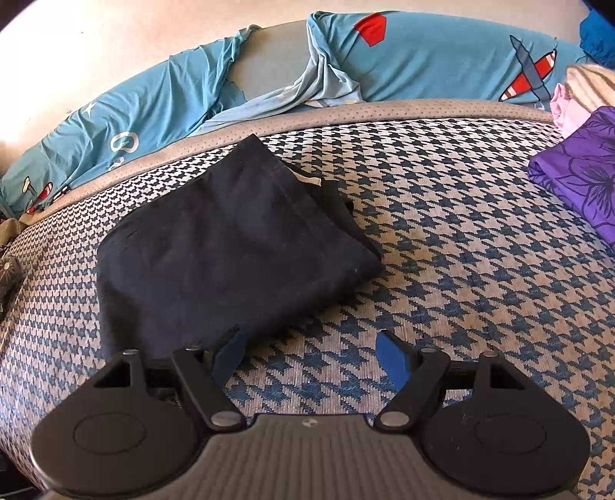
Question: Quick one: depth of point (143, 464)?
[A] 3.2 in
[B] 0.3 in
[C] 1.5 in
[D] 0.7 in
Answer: C

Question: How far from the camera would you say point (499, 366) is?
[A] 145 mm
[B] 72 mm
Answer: B

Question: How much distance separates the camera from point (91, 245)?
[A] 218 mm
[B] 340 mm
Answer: B

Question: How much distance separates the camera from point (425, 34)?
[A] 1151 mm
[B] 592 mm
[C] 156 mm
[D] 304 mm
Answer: D

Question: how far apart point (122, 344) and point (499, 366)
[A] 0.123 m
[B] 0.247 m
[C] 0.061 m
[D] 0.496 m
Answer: B

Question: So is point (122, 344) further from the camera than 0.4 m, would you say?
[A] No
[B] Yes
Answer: A

